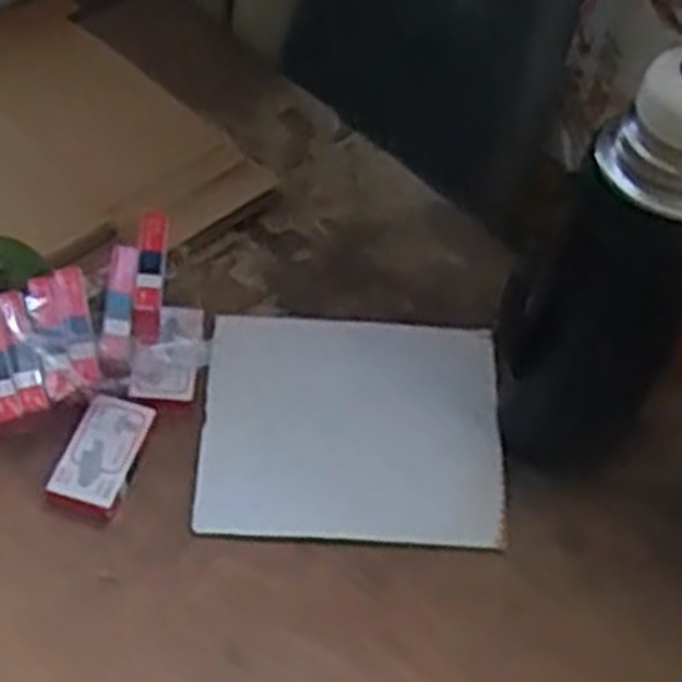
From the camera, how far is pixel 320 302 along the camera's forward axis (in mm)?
711

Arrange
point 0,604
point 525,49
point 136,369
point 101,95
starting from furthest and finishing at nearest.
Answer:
point 101,95 → point 525,49 → point 136,369 → point 0,604

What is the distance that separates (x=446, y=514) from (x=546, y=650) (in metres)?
0.093

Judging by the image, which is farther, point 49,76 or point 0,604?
point 49,76

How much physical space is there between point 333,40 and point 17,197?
27.3 centimetres

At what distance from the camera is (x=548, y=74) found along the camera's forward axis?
682mm

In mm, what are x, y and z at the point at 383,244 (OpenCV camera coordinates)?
(29, -63, 734)

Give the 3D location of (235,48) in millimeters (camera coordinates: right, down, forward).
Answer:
(-86, -239, 917)

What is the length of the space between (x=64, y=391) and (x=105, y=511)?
7.2 cm

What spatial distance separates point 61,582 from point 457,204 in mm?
371

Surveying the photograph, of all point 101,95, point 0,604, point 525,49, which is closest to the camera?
point 0,604

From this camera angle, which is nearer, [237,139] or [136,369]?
[136,369]

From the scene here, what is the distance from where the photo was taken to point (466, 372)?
0.663 meters

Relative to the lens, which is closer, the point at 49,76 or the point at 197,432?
the point at 197,432

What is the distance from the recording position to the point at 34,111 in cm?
77.0

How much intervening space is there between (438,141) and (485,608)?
366 mm

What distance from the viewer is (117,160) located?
73.8 centimetres

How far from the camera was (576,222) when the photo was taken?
0.503 meters

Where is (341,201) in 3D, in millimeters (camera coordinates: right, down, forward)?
(0, -94, 753)

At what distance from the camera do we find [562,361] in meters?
0.564

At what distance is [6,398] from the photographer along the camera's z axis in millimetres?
590

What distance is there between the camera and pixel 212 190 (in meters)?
0.732

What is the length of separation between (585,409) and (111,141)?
36.8 centimetres
